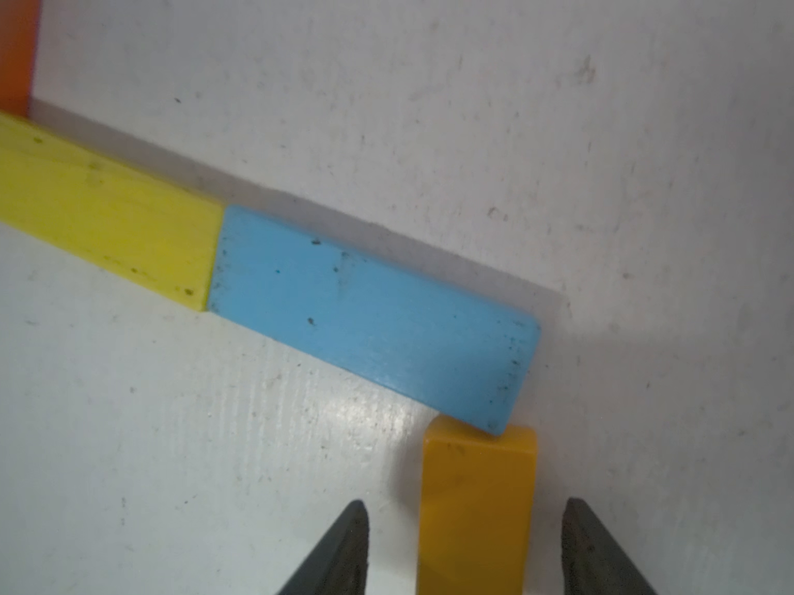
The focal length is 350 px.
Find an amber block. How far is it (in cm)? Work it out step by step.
Location: (476, 509)
Opposite edges: (419, 517), (531, 522)
Apparent size = √((531 − 419)² + (522 − 517)²) = 112 px
Real size ≈ 2.7 cm
Depth = focal length × real size ÷ apparent size = 350 × 2.7 ÷ 112 = 8.4 cm
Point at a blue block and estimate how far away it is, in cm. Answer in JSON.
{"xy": [371, 322], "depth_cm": 8.5}
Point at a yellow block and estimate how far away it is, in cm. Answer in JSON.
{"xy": [88, 203], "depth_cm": 9.2}
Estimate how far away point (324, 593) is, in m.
0.07
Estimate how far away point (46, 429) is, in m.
0.12
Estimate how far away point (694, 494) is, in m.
0.09
